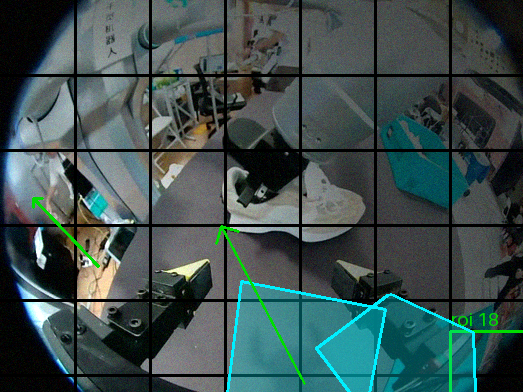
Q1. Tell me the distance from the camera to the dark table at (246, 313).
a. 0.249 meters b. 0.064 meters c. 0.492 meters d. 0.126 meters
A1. a

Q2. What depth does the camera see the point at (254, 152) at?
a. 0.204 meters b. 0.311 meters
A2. a

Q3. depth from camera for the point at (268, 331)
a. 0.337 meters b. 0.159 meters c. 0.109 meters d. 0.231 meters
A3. d

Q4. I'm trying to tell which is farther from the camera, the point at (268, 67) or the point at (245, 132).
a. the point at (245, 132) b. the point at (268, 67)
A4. b

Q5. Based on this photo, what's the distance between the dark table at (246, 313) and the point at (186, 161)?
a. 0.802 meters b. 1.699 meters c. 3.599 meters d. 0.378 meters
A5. b

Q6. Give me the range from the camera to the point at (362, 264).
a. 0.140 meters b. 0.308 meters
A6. b

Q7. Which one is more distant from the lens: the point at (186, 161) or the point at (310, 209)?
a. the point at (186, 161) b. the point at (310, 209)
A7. a

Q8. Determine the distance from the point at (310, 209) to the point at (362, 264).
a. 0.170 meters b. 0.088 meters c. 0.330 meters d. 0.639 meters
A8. a

